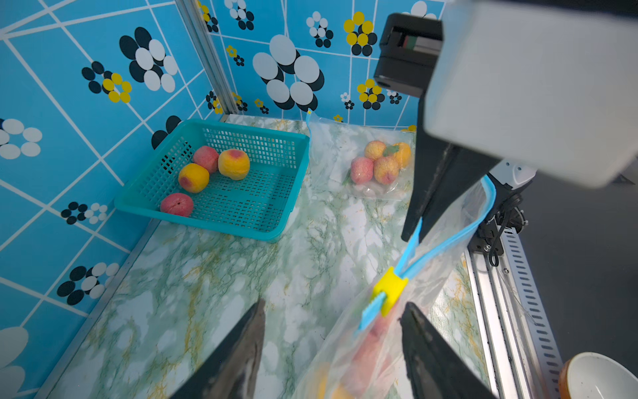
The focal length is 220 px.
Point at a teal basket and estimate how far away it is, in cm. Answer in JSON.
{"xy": [244, 208], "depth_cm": 55.0}
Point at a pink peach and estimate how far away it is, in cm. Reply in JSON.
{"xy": [178, 204], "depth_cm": 50.1}
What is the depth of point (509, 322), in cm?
41.3
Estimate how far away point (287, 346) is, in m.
0.39
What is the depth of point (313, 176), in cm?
61.3
